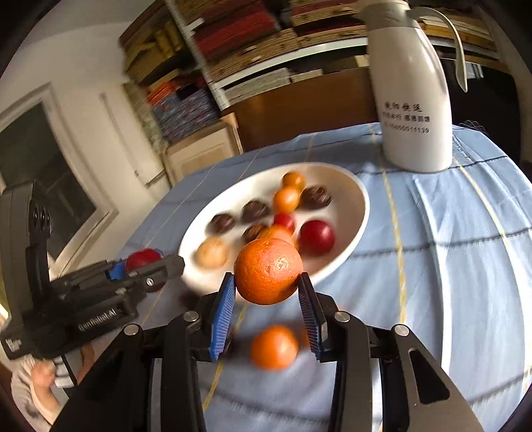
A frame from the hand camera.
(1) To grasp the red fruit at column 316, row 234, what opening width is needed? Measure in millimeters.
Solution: roughly 37 mm
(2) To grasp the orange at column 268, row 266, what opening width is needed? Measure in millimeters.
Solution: roughly 40 mm
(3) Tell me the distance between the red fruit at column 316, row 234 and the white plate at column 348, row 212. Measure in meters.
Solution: roughly 0.070 m
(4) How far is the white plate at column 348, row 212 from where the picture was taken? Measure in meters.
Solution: roughly 0.236 m
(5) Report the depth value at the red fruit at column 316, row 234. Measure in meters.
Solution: roughly 0.196 m
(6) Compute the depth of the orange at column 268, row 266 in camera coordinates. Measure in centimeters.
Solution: roughly 11.0 cm
